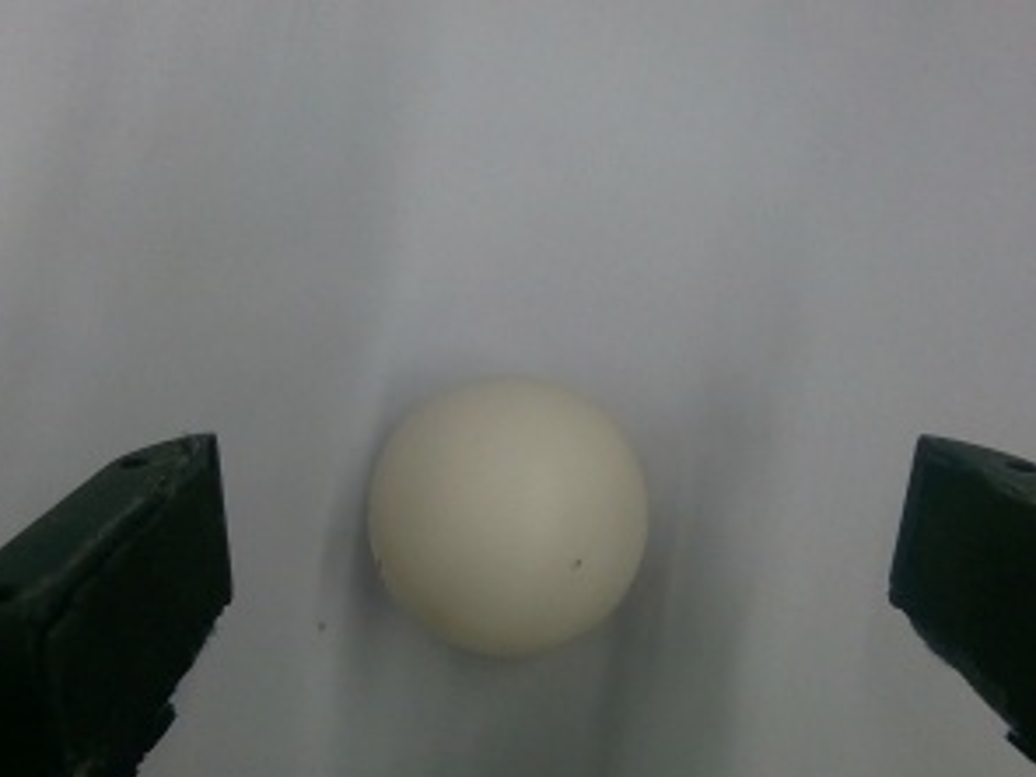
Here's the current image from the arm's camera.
The real-world width of the white ball at (x=512, y=523) is close to 4.1 centimetres.
The depth at the white ball at (x=512, y=523) is 10.0 centimetres.
